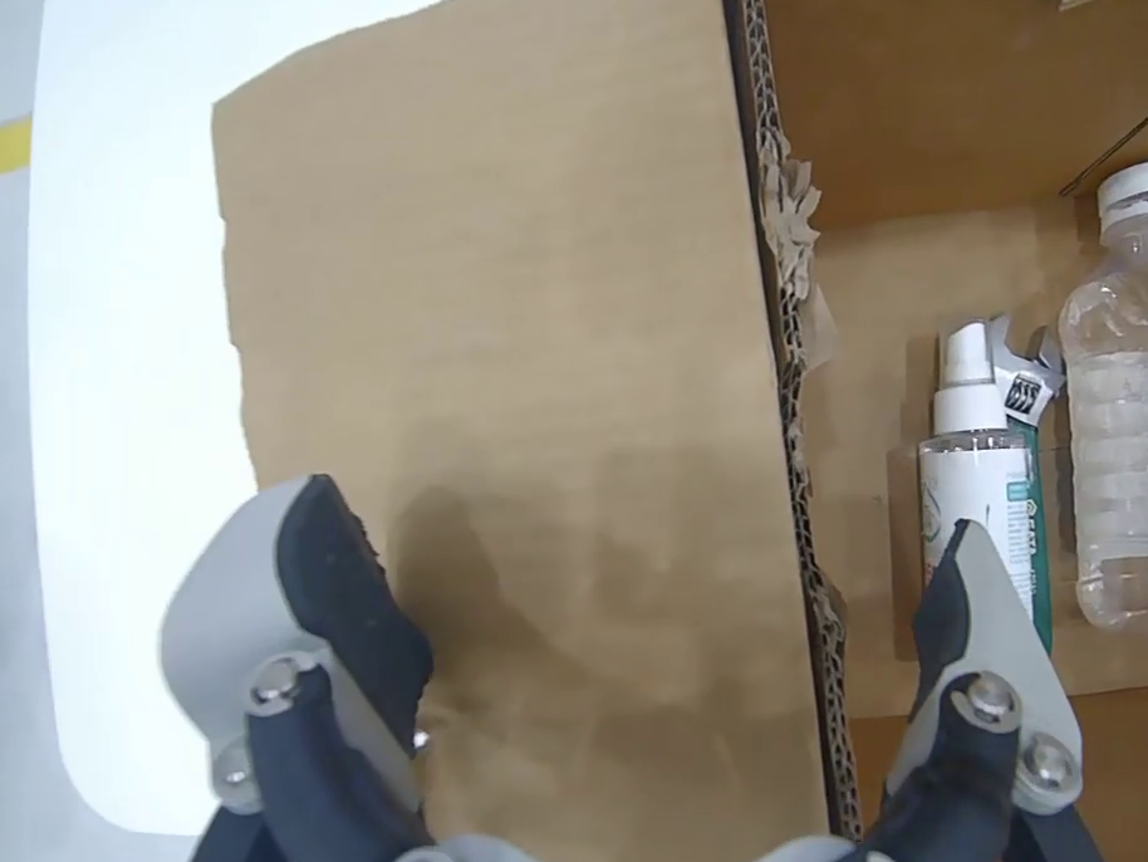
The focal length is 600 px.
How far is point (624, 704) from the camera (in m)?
0.124
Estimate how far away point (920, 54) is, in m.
0.157
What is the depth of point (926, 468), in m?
0.229
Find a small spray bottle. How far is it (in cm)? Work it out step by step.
Pixel: (976, 460)
Edge pixels: (920, 472), (1030, 466)
Size in pixels = sqrt((1030 - 920)^2 + (472 - 466)^2) = 110 px
True size: about 4.0 cm
Distance = focal length * true size / size in pixels = 600 * 4.0 / 110 = 21.8 cm
